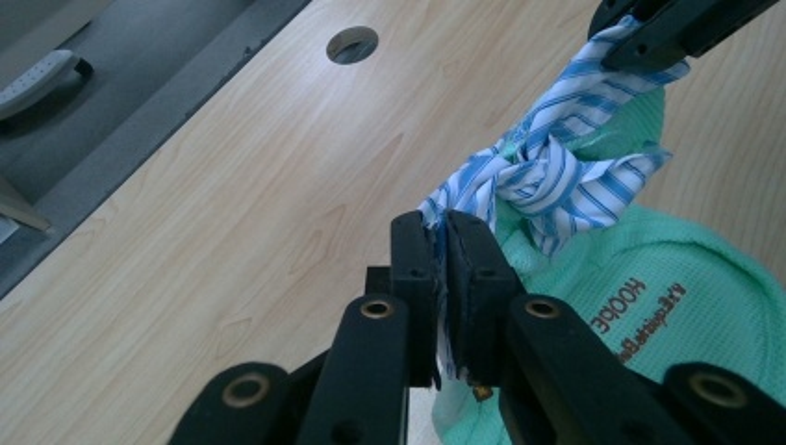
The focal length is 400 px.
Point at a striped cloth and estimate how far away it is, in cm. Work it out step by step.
Location: (571, 193)
Opposite edges: (526, 114), (622, 212)
Apparent span = √((622 − 526)² + (212 − 114)²) = 137 px
True span ≈ 3.9 cm
Distance = focal length × true span / apparent span = 400 × 3.9 / 137 = 11.4 cm
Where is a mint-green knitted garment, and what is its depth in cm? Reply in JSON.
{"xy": [677, 301], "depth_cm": 21.2}
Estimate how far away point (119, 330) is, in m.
0.28
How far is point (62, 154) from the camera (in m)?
1.25
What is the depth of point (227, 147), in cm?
33.7
